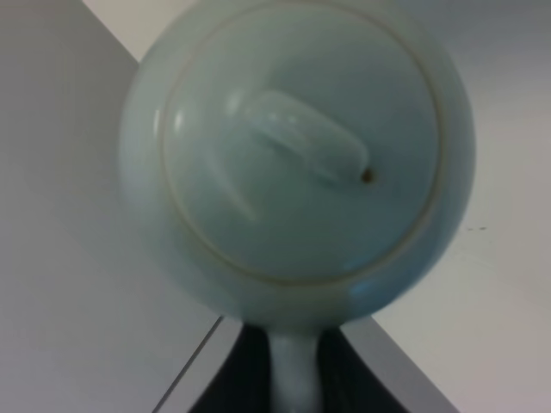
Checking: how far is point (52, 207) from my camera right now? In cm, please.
Roughly 38.5 cm.
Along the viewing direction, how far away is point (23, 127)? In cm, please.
About 37.3 cm.
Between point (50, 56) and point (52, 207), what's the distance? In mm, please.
~109 mm
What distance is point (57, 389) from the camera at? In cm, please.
Around 41.2 cm.
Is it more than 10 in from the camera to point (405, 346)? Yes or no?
Yes.
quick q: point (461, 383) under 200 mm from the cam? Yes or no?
No.
